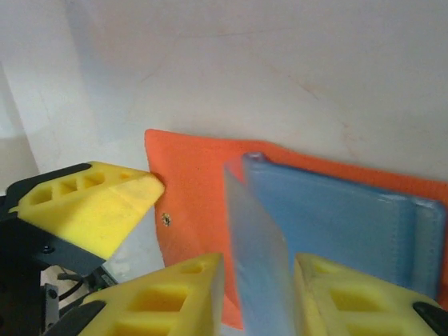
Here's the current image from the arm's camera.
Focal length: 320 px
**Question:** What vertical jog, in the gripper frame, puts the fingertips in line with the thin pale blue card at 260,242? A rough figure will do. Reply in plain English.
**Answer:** It's 2 centimeters down in the gripper's frame.

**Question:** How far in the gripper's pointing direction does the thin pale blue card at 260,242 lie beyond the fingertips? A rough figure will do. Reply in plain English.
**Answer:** Approx. 3 centimeters.

